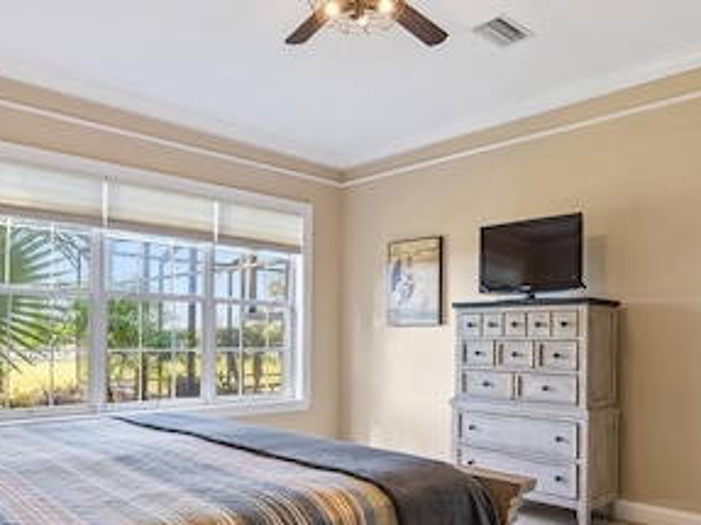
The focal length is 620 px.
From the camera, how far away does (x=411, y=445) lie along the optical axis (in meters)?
5.05

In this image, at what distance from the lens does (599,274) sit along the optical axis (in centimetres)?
414

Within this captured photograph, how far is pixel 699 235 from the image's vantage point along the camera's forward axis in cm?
370

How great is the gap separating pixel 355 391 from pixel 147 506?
4186 millimetres

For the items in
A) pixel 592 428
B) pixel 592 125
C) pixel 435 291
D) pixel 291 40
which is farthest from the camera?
pixel 435 291

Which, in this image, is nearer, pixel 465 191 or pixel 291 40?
pixel 291 40

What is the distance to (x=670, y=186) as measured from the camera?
3.85m

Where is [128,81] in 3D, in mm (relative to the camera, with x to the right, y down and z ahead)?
(-1454, -1149, 4369)

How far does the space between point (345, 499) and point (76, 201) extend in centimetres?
347

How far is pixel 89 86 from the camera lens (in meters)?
4.41

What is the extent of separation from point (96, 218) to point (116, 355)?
96 cm

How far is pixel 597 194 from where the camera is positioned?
13.7ft

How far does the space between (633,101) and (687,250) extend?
1019 mm

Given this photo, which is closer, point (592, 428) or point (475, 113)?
point (592, 428)

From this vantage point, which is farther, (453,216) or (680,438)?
(453,216)

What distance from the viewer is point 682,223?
3.78m

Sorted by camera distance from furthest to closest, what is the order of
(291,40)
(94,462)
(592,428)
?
(592,428) > (291,40) > (94,462)

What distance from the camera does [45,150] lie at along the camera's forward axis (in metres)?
4.22

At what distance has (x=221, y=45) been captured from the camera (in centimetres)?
381

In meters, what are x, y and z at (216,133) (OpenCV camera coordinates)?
(-1.03, -0.96, 5.08)

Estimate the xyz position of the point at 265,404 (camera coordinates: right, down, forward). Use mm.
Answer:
(-714, 1215, 5164)

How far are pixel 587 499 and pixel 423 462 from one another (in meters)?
2.08

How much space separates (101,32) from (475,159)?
2681 mm
